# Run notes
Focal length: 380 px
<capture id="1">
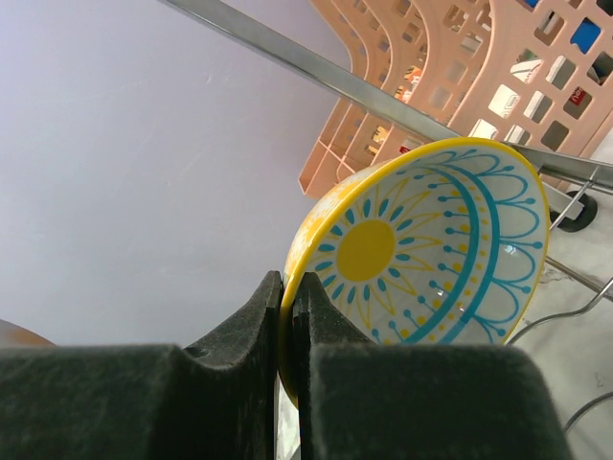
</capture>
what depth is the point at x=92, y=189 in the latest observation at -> About 54.1 cm.
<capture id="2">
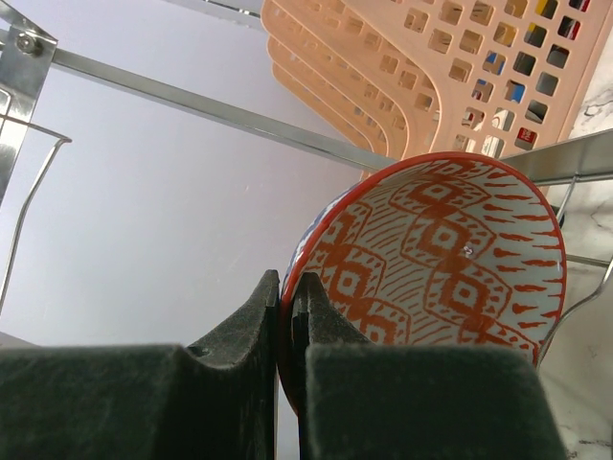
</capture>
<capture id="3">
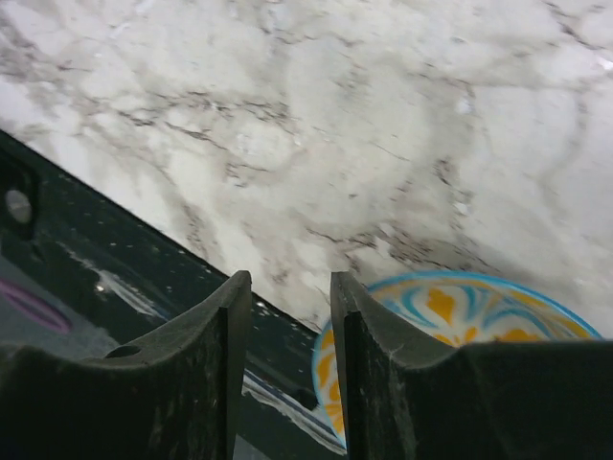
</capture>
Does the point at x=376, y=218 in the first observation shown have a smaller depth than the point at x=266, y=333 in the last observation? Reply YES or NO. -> YES.
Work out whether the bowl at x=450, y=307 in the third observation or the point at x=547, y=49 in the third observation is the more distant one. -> The bowl at x=450, y=307 in the third observation.
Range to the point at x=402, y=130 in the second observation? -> About 42.1 cm.
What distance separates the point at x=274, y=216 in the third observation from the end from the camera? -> About 58.8 cm.
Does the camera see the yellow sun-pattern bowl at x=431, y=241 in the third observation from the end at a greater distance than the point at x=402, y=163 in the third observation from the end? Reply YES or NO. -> YES.
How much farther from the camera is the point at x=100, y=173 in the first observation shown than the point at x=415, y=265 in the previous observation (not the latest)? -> 36.8 cm.
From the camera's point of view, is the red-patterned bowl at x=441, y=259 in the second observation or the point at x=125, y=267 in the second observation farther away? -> The point at x=125, y=267 in the second observation.
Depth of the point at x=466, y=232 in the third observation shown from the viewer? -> About 18.0 cm.
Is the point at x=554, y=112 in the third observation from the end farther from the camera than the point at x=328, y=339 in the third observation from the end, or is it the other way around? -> The point at x=554, y=112 in the third observation from the end.
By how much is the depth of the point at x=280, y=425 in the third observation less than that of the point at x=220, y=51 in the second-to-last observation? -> 33.1 cm.
